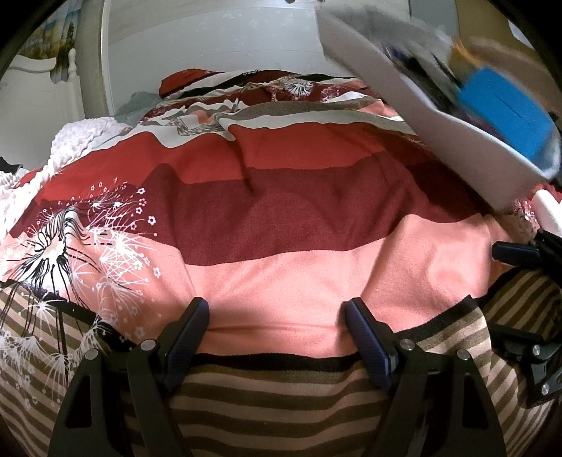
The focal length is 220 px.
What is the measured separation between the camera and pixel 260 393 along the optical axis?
0.225 ft

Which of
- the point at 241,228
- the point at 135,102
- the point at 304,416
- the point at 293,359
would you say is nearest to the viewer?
the point at 304,416

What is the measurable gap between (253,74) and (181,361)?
101.7cm

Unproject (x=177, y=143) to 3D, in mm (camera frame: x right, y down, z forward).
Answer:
(-126, -127, 228)

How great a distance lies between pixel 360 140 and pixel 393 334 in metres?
0.18

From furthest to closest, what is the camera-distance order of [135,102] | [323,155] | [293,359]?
1. [135,102]
2. [323,155]
3. [293,359]

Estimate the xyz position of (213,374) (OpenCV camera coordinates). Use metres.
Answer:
(-0.026, 0.052, 0.073)

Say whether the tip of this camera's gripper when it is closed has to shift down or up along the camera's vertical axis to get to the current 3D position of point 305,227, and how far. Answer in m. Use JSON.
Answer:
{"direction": "up", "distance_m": 0.045}

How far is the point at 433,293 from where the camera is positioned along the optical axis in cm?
8.8

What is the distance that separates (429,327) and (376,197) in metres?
0.09

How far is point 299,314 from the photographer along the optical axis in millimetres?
99

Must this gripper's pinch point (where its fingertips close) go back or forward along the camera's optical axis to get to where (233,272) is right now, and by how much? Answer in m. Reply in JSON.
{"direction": "back", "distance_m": 0.020}

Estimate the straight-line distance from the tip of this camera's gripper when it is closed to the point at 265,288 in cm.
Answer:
2.9

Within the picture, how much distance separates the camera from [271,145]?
0.17 m

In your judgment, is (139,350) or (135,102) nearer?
(139,350)

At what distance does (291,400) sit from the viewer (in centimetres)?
6.7

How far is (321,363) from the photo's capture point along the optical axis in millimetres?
82

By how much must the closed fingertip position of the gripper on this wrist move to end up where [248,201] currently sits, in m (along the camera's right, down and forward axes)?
(-0.018, -0.062, 0.002)

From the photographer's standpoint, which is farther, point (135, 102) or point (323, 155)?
point (135, 102)

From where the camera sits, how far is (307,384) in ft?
0.24

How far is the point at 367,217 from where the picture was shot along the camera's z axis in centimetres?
12.8

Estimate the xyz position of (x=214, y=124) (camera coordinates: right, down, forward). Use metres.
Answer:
(-0.099, -0.189, 0.292)

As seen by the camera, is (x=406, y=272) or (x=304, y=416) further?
(x=406, y=272)

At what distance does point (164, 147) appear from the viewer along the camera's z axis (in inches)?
8.27

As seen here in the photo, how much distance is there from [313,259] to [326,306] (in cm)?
2.7

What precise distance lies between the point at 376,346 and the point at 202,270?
92mm

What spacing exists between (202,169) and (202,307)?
0.11 metres
